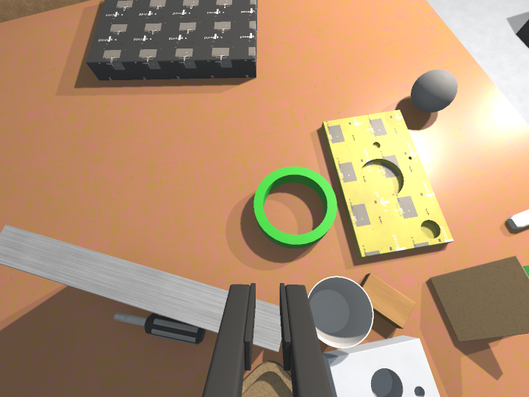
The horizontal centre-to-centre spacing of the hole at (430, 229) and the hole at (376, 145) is 12 cm.
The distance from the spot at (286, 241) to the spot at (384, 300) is 12 cm.
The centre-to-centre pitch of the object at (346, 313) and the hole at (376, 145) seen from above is 22 cm.
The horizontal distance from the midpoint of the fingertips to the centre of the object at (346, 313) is 6 cm.
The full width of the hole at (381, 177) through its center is 5 cm.
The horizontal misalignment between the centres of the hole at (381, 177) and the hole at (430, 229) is 8 cm.
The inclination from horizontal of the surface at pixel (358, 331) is 83°.
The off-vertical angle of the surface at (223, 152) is 90°.
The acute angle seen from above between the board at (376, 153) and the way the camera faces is 6°.
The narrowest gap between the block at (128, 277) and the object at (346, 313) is 2 cm.
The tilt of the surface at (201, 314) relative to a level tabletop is 0°.
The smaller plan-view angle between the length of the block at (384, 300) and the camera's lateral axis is 35°.
